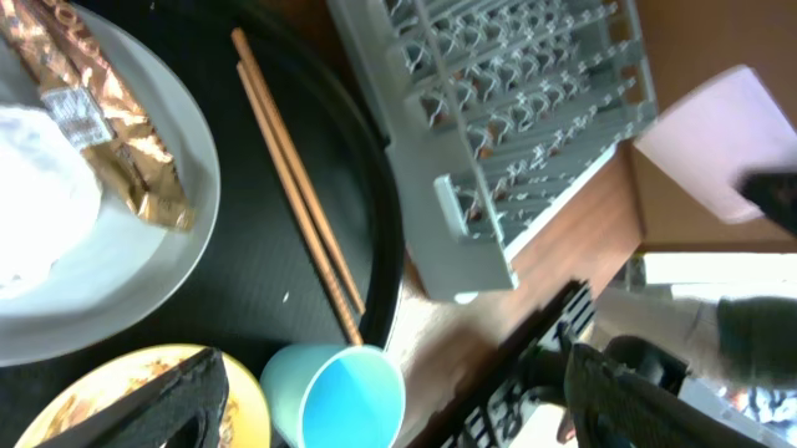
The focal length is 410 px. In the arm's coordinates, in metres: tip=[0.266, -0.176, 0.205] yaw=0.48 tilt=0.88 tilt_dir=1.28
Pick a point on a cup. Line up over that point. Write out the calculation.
Cup: at (333, 385)
Going straight down, the gripper lands at: (179, 308)
Error right in the image ≈ 0.098 m
Error up in the image ≈ -0.056 m
Image right, in the arm's axes = (cos(yaw), sin(yaw)) = (cos(0.48), sin(0.48)) = (0.887, 0.462)
Image up, in the arm's axes = (-sin(yaw), cos(yaw)) = (-0.462, 0.887)
Move = error right · image right + error up · image up = 0.098 · (0.887, 0.462) + (-0.056) · (-0.462, 0.887) = (0.113, -0.004) m
New position = tip + move = (0.266, -0.176) + (0.113, -0.004) = (0.379, -0.180) m
Distance to move = √(0.113² + (-0.004)²) = 0.113 m
Lined up before the move (within 0.02 m)? 0.113 ≥ 0.02, so no
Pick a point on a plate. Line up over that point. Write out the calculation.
Plate: at (126, 268)
Going straight down, the gripper lands at: (179, 308)
Error right in the image ≈ -0.031 m
Error up in the image ≈ 0.025 m
Image right, in the arm's axes = (cos(yaw), sin(yaw)) = (cos(0.48), sin(0.48)) = (0.887, 0.462)
Image up, in the arm's axes = (-sin(yaw), cos(yaw)) = (-0.462, 0.887)
Move = error right · image right + error up · image up = -0.031 · (0.887, 0.462) + 0.025 · (-0.462, 0.887) = (-0.039, 0.008) m
New position = tip + move = (0.266, -0.176) + (-0.039, 0.008) = (0.227, -0.168) m
Distance to move = √((-0.039)² + 0.008²) = 0.040 m
Lined up before the move (within 0.02 m)? 0.040 ≥ 0.02, so no
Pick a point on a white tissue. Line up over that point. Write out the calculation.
White tissue: at (51, 192)
Going straight down, the gripper lands at: (179, 308)
Error right in the image ≈ -0.069 m
Error up in the image ≈ 0.062 m
Image right, in the arm's axes = (cos(yaw), sin(yaw)) = (cos(0.48), sin(0.48)) = (0.887, 0.462)
Image up, in the arm's axes = (-sin(yaw), cos(yaw)) = (-0.462, 0.887)
Move = error right · image right + error up · image up = -0.069 · (0.887, 0.462) + 0.062 · (-0.462, 0.887) = (-0.090, 0.023) m
New position = tip + move = (0.266, -0.176) + (-0.090, 0.023) = (0.176, -0.153) m
Distance to move = √((-0.090)² + 0.023²) = 0.093 m
Lined up before the move (within 0.02 m)? 0.093 ≥ 0.02, so no
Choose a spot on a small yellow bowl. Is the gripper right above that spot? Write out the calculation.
Small yellow bowl: at (126, 372)
Going straight down, the gripper lands at: (179, 308)
Error right in the image ≈ -0.029 m
Error up in the image ≈ -0.032 m
Image right, in the arm's axes = (cos(yaw), sin(yaw)) = (cos(0.48), sin(0.48)) = (0.887, 0.462)
Image up, in the arm's axes = (-sin(yaw), cos(yaw)) = (-0.462, 0.887)
Move = error right · image right + error up · image up = -0.029 · (0.887, 0.462) + (-0.032) · (-0.462, 0.887) = (-0.011, -0.042) m
New position = tip + move = (0.266, -0.176) + (-0.011, -0.042) = (0.255, -0.218) m
Distance to move = √((-0.011)² + (-0.042)²) = 0.043 m
Lined up (within 0.02 m)? 0.043 ≥ 0.02, so no
